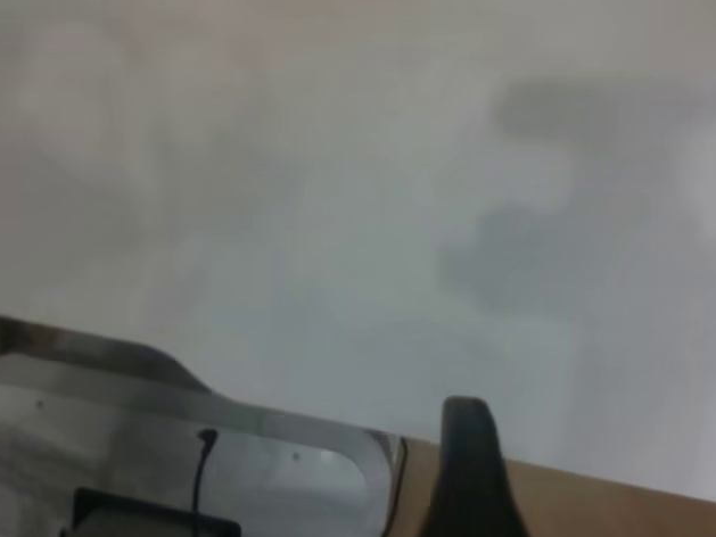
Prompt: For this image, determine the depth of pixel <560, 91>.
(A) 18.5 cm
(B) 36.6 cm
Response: (B)

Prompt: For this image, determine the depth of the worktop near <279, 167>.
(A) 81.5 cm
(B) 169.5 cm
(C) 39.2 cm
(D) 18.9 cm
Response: (C)

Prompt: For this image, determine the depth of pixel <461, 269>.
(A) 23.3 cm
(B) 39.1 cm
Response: (B)

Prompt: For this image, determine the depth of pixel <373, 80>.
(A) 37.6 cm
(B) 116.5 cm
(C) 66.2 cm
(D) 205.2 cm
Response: (A)

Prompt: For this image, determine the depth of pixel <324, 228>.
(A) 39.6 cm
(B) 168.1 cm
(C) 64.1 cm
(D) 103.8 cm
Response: (A)

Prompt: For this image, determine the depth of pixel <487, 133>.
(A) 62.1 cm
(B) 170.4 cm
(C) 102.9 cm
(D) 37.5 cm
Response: (D)

